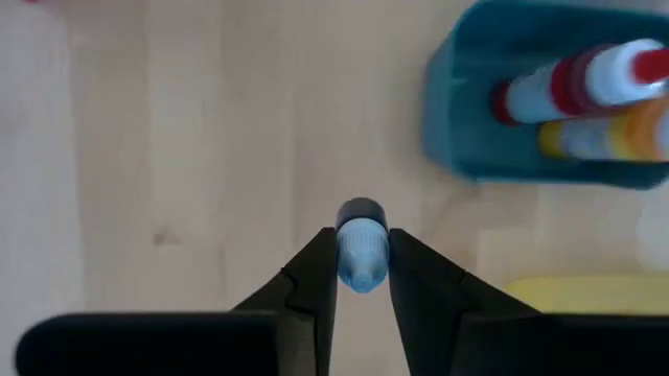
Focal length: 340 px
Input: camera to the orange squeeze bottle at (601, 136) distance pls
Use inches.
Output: 7.9 inches
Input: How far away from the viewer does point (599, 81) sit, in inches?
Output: 6.4 inches
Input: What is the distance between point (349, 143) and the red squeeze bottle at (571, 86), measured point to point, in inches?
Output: 5.2 inches
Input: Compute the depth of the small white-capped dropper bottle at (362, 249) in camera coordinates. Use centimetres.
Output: 9.5 centimetres
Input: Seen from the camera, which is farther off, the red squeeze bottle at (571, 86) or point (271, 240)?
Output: point (271, 240)
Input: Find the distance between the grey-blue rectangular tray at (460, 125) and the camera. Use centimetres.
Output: 24.7 centimetres
